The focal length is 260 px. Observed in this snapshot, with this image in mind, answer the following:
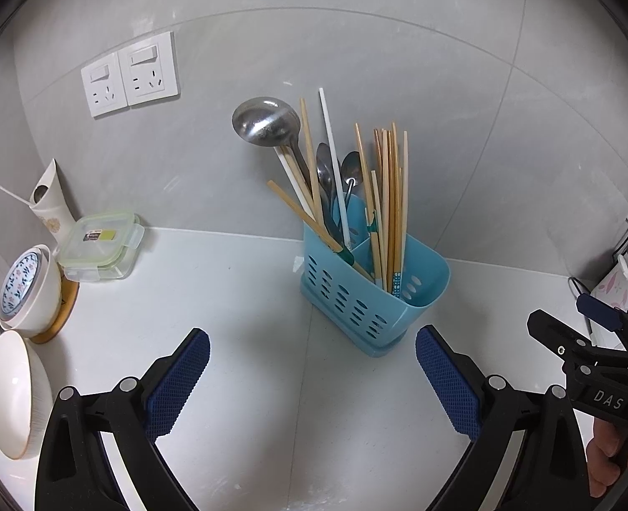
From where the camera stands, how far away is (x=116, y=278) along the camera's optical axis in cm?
33.9

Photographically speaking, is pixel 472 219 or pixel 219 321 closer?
pixel 219 321

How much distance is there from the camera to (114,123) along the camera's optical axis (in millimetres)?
256

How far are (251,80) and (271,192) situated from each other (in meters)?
0.162

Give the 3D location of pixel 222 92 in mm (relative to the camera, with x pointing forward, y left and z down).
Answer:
(242, 105, -190)

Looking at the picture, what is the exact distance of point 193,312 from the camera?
328mm

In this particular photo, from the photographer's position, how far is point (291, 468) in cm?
21.0

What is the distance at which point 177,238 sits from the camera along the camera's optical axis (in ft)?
1.359

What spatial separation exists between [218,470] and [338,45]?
0.472m

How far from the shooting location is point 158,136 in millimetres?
283

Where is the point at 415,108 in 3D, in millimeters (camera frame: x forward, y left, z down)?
(240, -115, -167)

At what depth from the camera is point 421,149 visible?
27.9 centimetres

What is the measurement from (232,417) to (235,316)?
0.136m

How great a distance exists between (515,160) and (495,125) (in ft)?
0.221

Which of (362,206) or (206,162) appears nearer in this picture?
(362,206)

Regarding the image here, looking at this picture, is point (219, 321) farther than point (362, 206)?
Yes

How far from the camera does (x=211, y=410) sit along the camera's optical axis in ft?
0.805

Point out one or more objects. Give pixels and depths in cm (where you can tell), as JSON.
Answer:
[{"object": "chopsticks", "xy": [391, 204], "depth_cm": 25.7}, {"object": "bowl", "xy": [9, 396]}, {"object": "blue caddy", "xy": [372, 296], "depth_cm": 23.7}, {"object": "lidded box", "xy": [99, 246], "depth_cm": 31.3}]
